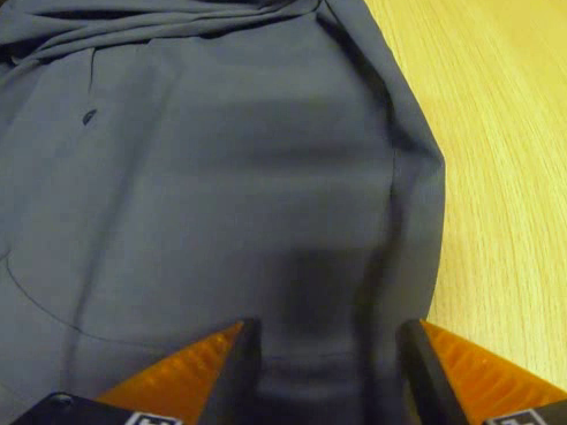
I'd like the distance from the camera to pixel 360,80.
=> 21.0 centimeters
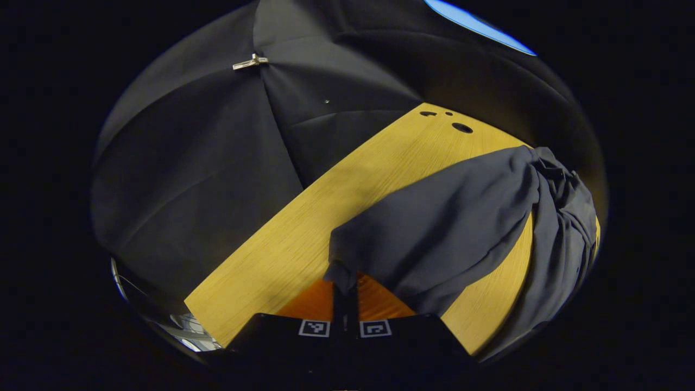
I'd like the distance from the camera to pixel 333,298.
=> 9.6 centimeters
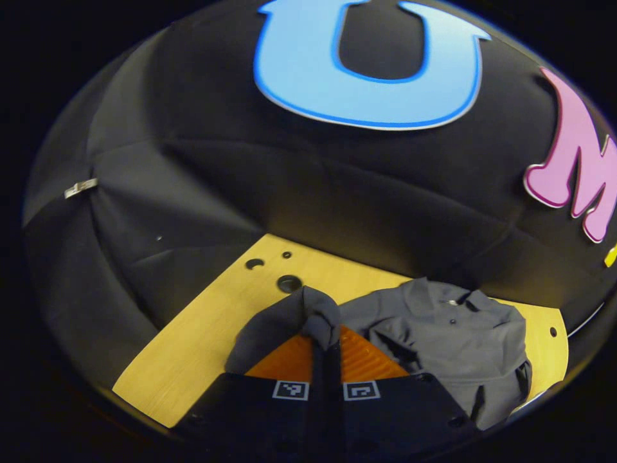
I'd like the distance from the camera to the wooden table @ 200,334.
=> 27.9 centimeters
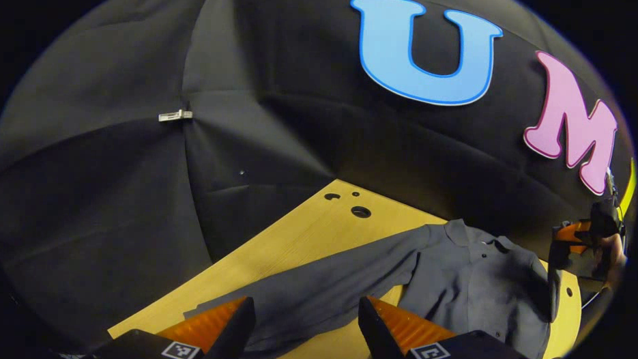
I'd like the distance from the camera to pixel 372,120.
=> 50.3 centimeters
